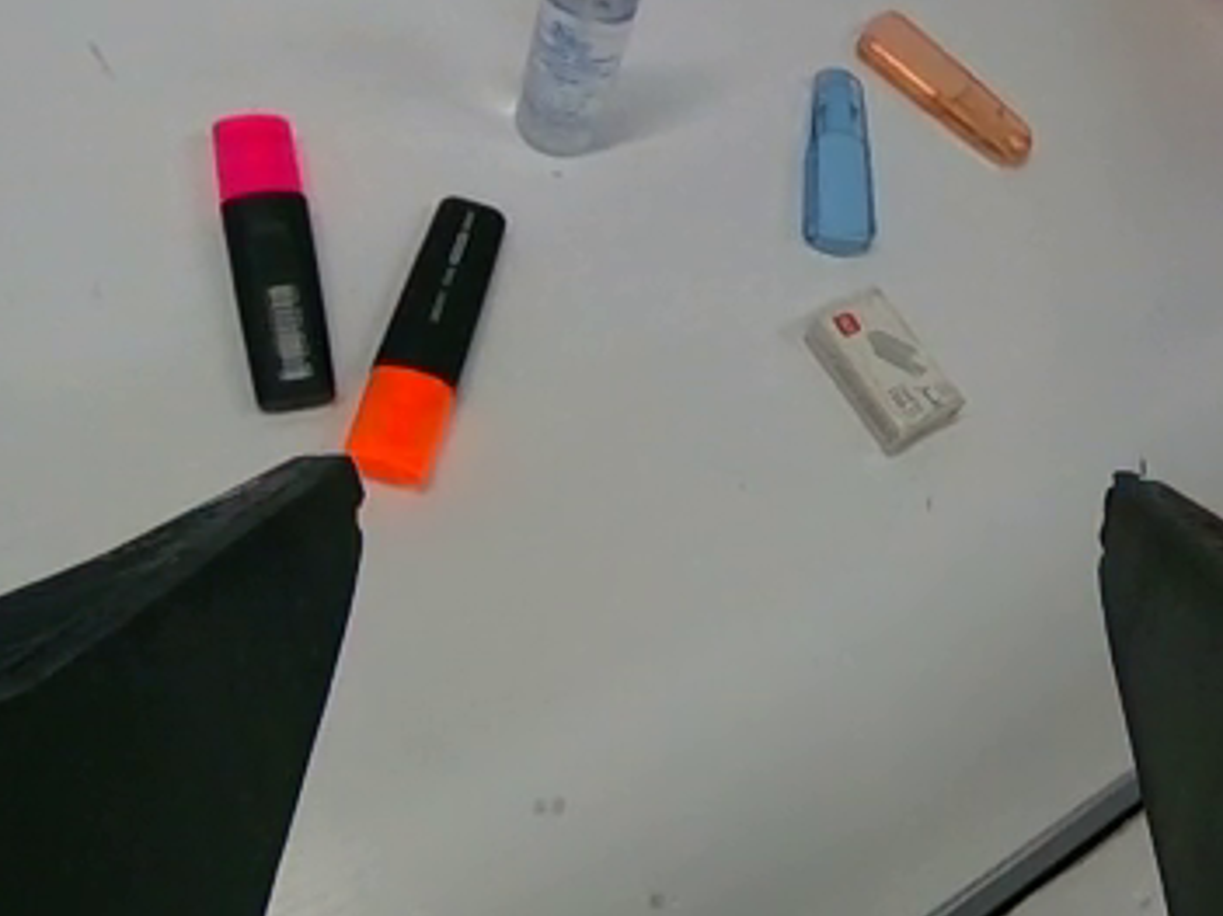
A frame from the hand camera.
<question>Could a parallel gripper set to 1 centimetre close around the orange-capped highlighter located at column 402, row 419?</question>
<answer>no</answer>
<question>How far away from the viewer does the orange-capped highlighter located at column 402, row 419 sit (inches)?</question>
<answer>Roughly 16.5 inches.</answer>
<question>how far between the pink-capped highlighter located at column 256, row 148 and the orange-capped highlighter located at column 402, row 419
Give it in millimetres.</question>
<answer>Roughly 109 millimetres.</answer>
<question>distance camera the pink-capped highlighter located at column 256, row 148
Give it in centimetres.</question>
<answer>It's roughly 44.9 centimetres from the lens.</answer>
